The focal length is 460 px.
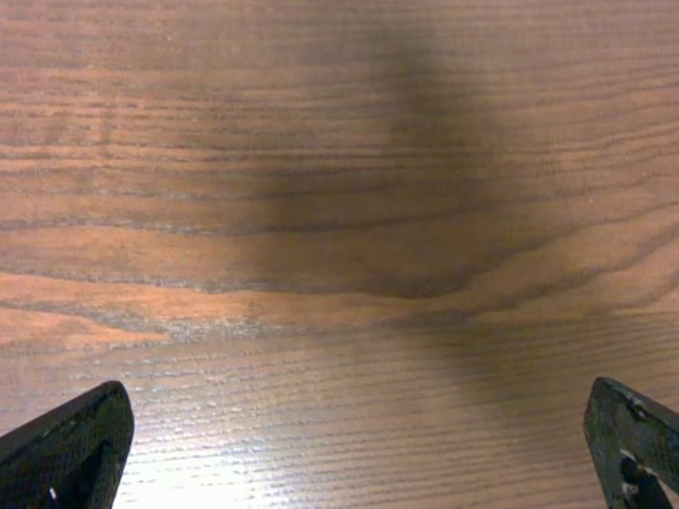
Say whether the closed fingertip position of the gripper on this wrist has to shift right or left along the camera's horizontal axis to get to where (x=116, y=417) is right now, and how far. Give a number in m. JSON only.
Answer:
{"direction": "left", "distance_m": 0.044}

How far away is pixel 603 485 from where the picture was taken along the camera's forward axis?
3.38 inches

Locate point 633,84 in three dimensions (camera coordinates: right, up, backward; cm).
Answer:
(17.0, 9.8, -25.9)

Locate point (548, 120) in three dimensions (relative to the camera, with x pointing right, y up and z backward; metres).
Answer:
(0.114, 0.073, -0.247)

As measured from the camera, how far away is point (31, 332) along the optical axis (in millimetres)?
197

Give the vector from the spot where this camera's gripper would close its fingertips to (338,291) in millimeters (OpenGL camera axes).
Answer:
(-2, 17, -122)

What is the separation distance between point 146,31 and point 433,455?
245 mm

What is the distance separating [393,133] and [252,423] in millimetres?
155

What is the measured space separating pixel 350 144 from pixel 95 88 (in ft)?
0.41

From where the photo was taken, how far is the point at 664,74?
0.862 ft

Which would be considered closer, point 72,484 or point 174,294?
point 72,484

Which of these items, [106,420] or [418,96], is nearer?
[106,420]

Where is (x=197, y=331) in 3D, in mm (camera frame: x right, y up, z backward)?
(-63, -34, -206)

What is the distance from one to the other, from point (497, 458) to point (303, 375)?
10.0cm

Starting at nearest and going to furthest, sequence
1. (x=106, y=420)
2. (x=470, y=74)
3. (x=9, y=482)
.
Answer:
(x=9, y=482) < (x=106, y=420) < (x=470, y=74)

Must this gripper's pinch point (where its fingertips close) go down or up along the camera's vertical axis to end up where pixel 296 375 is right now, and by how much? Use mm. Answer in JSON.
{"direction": "down", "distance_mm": 20}

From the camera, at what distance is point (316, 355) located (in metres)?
0.21

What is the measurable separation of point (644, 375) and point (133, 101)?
28.8 cm

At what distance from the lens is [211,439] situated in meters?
0.20

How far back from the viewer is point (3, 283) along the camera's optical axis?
199mm

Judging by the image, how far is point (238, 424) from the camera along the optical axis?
0.661 feet

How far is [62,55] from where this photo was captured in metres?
0.22

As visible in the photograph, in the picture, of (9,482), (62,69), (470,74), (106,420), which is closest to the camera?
(9,482)

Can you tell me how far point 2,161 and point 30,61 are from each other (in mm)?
50

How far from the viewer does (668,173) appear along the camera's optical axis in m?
0.25

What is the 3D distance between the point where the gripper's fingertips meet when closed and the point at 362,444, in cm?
12.4
